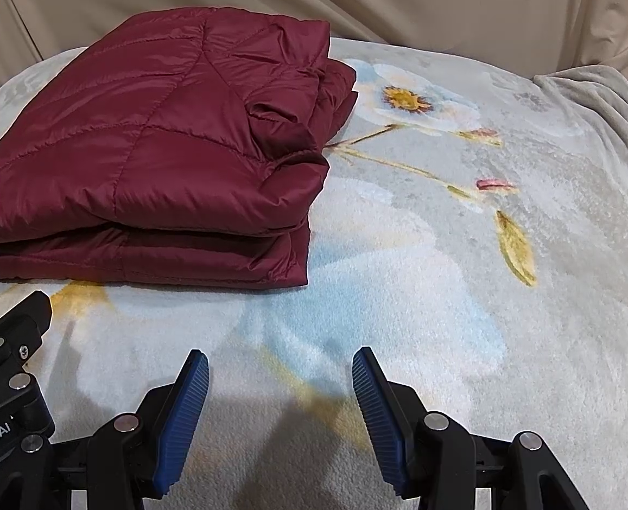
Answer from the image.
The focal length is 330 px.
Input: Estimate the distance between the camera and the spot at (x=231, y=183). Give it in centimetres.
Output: 12.5cm
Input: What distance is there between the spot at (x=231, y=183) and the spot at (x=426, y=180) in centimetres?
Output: 16.1cm
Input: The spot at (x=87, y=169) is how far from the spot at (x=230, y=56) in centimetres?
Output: 12.2cm
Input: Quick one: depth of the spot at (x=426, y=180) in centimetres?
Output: 23.5cm
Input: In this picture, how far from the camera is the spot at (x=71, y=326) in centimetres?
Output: 13.1cm
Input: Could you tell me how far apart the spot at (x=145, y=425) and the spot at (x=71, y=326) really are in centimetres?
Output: 9.7cm
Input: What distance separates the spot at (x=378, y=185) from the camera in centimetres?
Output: 22.7cm
